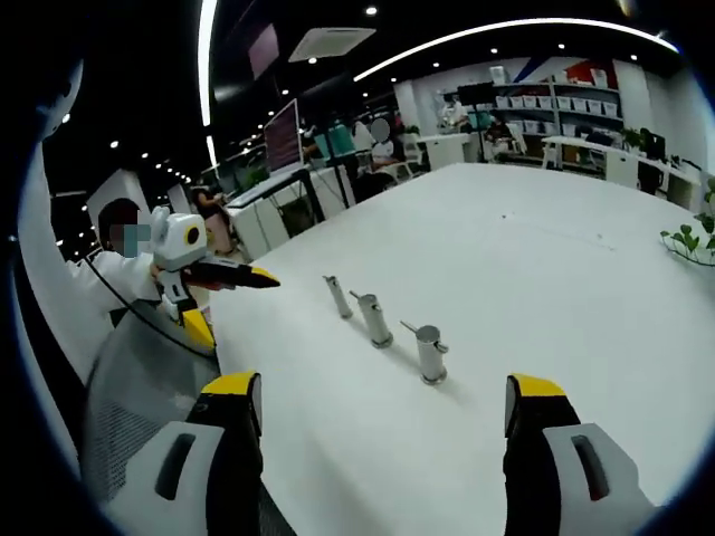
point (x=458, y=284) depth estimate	31.2 centimeters
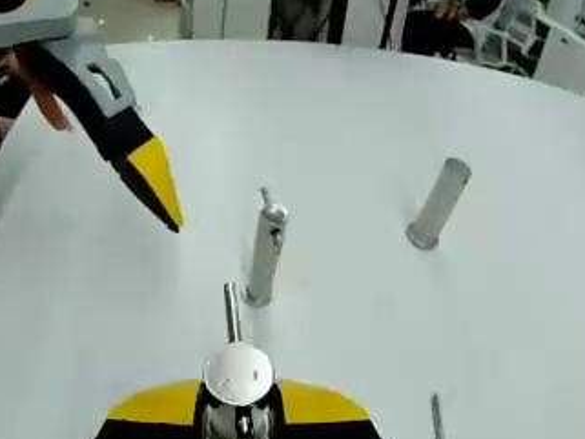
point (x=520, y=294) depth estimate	24.7 centimeters
